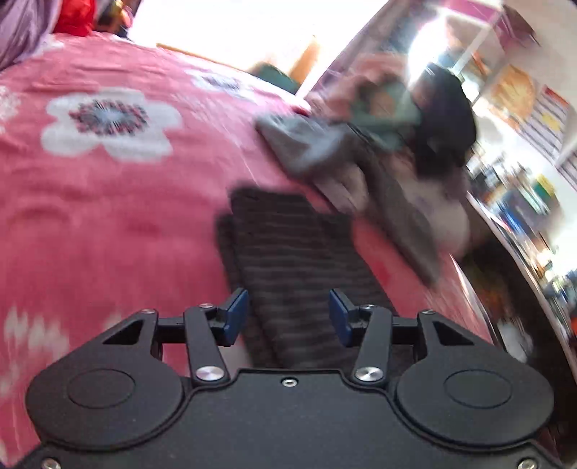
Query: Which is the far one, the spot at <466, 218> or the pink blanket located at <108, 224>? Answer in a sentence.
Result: That would be the spot at <466, 218>.
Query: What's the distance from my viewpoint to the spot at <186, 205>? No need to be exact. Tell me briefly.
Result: Roughly 25 cm.
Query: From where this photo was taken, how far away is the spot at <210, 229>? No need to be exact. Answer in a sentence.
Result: The depth is 25 cm.
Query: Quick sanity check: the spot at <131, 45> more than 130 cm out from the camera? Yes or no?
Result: No
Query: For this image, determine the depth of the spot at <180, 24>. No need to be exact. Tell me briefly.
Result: About 218 cm.
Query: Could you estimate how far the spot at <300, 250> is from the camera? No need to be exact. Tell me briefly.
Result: Approximately 25 cm.
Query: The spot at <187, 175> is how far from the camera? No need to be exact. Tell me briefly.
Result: About 29 cm.
